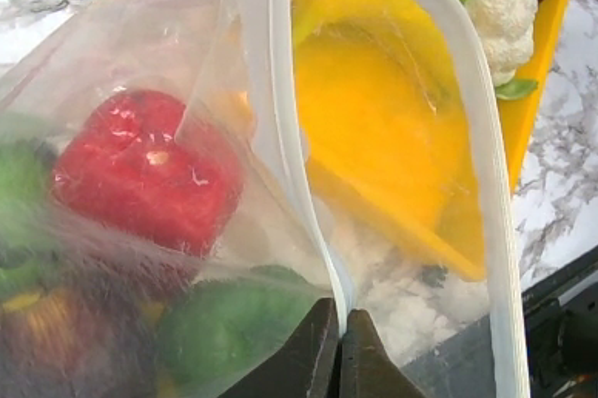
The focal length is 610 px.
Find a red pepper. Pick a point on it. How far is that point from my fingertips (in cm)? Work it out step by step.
Where the fingertips would meet: pixel (338, 322), depth ≈ 14.9 cm
Red pepper: pixel (125, 176), depth ≈ 23.1 cm
Forward = object depth − fingertip depth = 23.1 − 14.9 = 8.2 cm
Right of the fingertips ≈ -8.6 cm
Down from the fingertips ≈ -4.6 cm
Total distance = √(forward² + right² + down²) = √(8.2² + (-8.6)² + (-4.6)²) = 12.7 cm
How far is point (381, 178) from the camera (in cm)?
46.6
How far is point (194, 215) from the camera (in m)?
0.239
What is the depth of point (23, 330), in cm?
24.8
